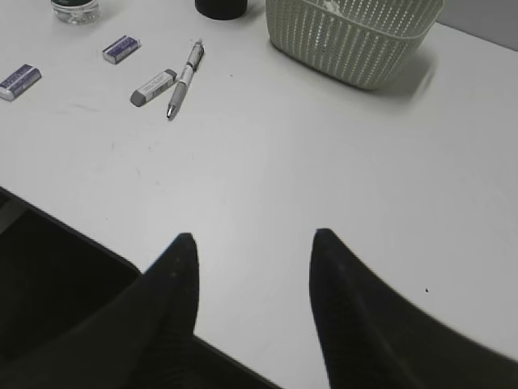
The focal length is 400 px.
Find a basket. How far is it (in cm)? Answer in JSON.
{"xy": [357, 40], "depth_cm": 45.1}
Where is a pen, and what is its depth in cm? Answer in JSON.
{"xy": [185, 79], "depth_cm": 47.9}
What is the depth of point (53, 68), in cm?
47.5
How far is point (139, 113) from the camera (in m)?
0.45
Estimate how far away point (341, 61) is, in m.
0.48
